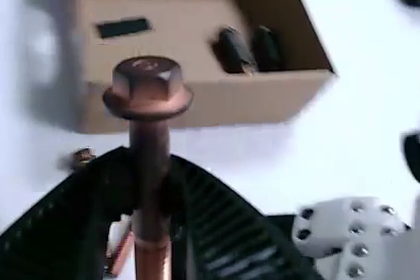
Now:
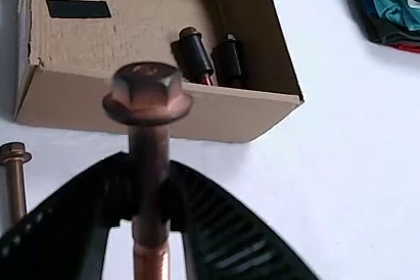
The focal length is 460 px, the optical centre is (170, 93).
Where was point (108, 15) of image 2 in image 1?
[149, 29]
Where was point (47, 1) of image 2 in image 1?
[93, 26]
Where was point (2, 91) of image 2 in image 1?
[68, 108]
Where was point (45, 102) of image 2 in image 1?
[103, 111]
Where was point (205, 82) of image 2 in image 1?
[242, 71]
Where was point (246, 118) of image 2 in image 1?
[284, 100]
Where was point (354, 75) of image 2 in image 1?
[396, 45]
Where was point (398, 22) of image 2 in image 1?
out of view
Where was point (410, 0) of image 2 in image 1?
out of view
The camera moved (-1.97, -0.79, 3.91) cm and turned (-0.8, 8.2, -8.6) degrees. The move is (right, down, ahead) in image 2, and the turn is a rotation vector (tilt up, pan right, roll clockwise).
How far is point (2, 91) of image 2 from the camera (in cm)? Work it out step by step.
Match in image 1: (68, 108)
Lens distortion: small
Corrected for the turn = (68, 108) rotated by (0.8, -8.2, 8.6) degrees = (-4, 81)
Disparity in y = 81 - 91 = -10 px
Pixels from centre = 81 - 93 = -12 px
Depth = (focal length * move down - pixels from centre * move ahead) / disparity = (460 * (-0.79) - (-12) * 3.91) / (-10) = (-363.4 - (-46.92)) / (-10) = -316.48 / (-10) = 31.6 cm
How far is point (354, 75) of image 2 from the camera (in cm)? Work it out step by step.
Match in image 1: (396, 45)
Lens distortion: small
Corrected for the turn = (396, 45) rotated by (0.8, -8.2, 8.6) degrees = (324, 69)
Disparity in x = 324 - 354 = -30 px
Pixels from centre = 324 - 170 = 154 px
Depth = (focal length * move right - pixels from centre * move ahead) / disparity = (460 * (-1.97) - 154 * 3.91) / (-30) = (-906.2 - 602.14) / (-30) = -1508.34 / (-30) = 50.3 cm
